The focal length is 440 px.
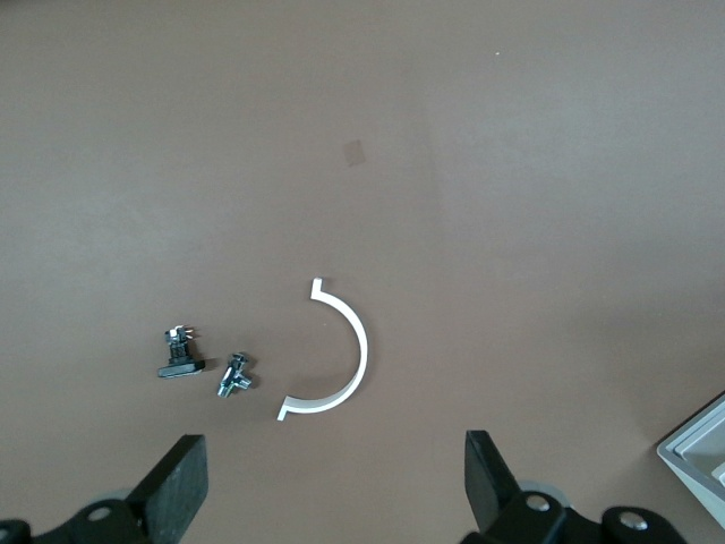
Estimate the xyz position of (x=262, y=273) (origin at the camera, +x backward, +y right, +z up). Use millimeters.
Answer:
(-576, -136, 4)

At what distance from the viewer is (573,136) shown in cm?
54.9

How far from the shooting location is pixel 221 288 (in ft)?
1.899

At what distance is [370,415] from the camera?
0.594 metres

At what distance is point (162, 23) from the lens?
0.543 metres

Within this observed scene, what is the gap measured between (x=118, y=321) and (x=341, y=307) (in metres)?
0.303

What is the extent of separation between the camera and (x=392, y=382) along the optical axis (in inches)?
23.18

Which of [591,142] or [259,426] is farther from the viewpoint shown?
[259,426]

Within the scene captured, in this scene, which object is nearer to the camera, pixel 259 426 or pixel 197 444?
pixel 197 444

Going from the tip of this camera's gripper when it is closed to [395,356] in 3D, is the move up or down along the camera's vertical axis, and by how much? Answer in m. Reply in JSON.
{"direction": "down", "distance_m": 0.043}

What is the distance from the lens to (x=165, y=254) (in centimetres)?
57.5

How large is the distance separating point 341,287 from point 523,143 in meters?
0.295

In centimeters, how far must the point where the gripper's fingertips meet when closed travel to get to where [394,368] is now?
42.9

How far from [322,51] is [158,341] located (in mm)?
434

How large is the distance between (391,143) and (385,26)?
14.1cm

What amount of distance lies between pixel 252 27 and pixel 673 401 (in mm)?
732

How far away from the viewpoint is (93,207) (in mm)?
570

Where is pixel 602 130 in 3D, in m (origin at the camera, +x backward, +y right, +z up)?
(-0.548, 0.297, 0.184)

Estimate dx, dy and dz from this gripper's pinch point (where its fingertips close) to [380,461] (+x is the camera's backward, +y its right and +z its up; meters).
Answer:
(-0.437, 0.030, -0.192)

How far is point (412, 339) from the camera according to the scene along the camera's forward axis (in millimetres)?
582

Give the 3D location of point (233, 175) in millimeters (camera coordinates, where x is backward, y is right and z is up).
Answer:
(-562, -169, 131)

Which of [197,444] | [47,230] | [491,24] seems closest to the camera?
[197,444]

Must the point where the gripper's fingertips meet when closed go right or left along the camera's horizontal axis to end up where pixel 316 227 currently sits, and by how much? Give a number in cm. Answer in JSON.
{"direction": "left", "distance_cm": 5.3}

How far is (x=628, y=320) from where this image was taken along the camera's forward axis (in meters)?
0.574

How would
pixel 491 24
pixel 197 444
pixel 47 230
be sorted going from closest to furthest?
pixel 197 444
pixel 491 24
pixel 47 230

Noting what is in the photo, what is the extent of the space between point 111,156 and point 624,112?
0.655 m
